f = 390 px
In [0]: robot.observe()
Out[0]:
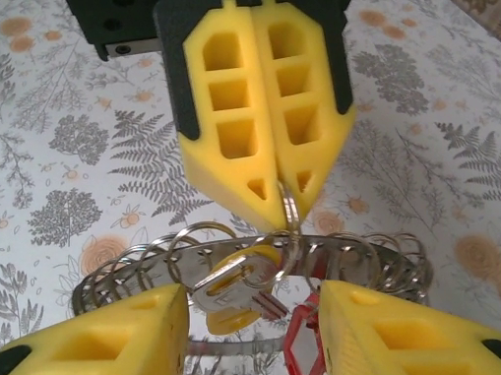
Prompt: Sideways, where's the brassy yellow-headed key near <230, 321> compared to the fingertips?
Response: 0.7 cm left

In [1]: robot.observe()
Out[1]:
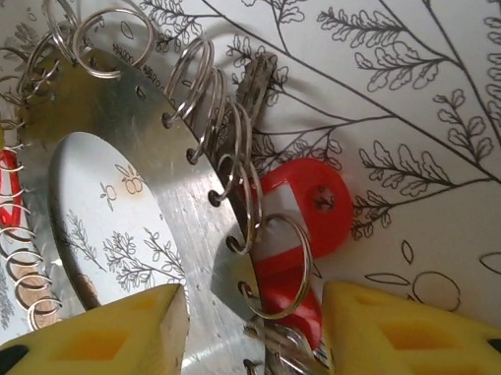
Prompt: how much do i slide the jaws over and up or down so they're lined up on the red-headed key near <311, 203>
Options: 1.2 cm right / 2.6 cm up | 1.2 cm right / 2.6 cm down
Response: 1.2 cm right / 2.6 cm up

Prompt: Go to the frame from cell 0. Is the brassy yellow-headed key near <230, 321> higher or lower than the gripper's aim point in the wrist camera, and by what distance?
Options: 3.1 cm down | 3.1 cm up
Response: 3.1 cm down

